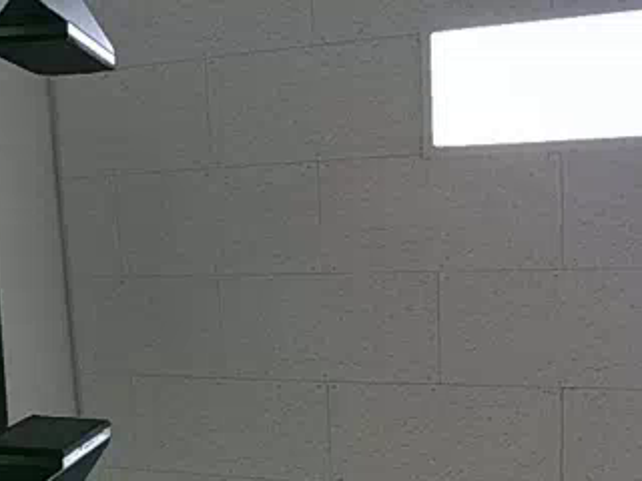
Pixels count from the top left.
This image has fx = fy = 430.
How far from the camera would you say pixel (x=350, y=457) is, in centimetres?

117.9 centimetres from the camera.

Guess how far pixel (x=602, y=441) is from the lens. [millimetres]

1050 millimetres from the camera.

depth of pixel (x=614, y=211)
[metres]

I'd estimate 1.005 metres.

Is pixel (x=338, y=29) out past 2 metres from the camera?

No.

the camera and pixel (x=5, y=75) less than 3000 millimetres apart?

Yes.

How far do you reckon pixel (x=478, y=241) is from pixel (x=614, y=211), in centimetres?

Close to 31.8 centimetres.

